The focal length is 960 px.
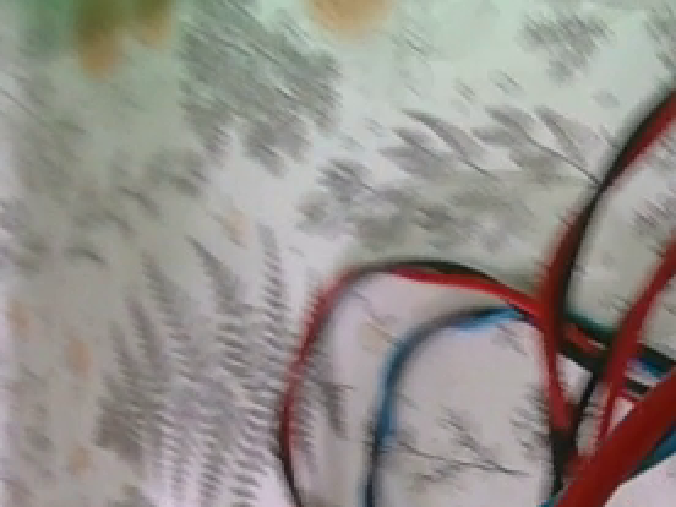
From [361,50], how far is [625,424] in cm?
20.2

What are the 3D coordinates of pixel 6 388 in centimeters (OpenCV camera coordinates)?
(-15.1, 6.3, 46.2)

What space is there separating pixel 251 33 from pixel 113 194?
4.01 inches

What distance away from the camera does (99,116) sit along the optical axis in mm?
384

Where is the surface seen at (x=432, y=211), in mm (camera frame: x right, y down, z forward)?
(25, -11, 248)

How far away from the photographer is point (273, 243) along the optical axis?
0.30 metres

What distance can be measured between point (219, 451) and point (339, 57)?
139 mm

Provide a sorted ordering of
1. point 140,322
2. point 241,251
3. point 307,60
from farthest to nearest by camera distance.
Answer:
point 140,322
point 241,251
point 307,60

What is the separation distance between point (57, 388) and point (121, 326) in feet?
0.21

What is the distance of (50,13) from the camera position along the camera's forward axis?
0.41 meters

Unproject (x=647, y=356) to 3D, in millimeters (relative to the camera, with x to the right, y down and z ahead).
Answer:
(66, 22, 197)

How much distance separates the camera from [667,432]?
7.8 cm

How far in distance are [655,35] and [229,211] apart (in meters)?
0.16

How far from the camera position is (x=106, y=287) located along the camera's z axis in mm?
385

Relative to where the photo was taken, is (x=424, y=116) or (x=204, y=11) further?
(x=204, y=11)

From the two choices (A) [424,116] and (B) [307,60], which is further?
(B) [307,60]

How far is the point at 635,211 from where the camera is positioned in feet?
0.66

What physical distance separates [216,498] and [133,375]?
0.214 ft

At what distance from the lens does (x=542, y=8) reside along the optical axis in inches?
8.63

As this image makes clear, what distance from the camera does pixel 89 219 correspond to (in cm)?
39.4

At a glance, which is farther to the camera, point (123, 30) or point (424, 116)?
point (123, 30)

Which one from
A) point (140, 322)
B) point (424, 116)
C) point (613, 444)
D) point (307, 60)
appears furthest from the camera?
point (140, 322)

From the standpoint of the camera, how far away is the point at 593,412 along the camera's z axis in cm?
20.8
